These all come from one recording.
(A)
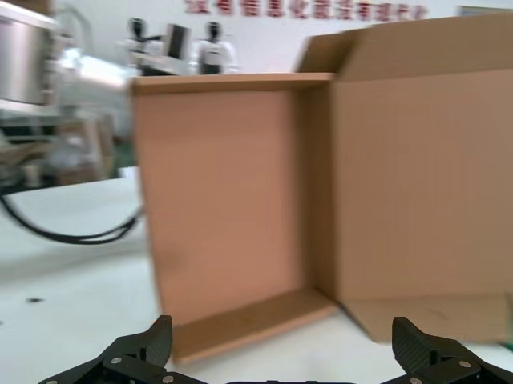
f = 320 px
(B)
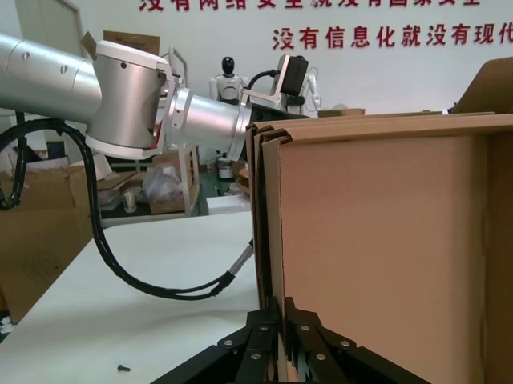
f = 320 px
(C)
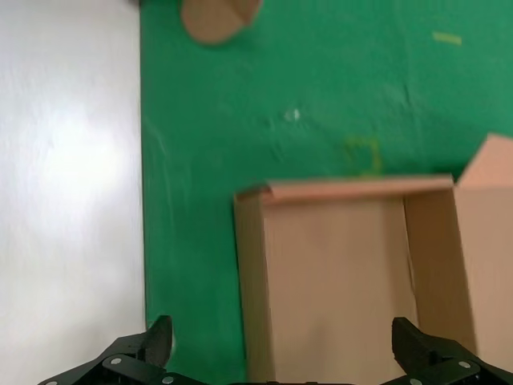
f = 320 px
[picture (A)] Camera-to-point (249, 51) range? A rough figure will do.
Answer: About 4229 millimetres.
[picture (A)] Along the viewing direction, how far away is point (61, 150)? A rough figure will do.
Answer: It's roughly 1704 millimetres from the lens.
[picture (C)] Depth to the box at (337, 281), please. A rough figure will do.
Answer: It's about 263 millimetres away.
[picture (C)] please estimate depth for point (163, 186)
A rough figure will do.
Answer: Looks like 217 millimetres.
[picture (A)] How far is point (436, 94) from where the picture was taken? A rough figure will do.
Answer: It's about 300 millimetres away.
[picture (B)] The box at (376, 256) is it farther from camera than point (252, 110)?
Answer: No.
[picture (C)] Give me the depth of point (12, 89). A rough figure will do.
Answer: Around 189 millimetres.
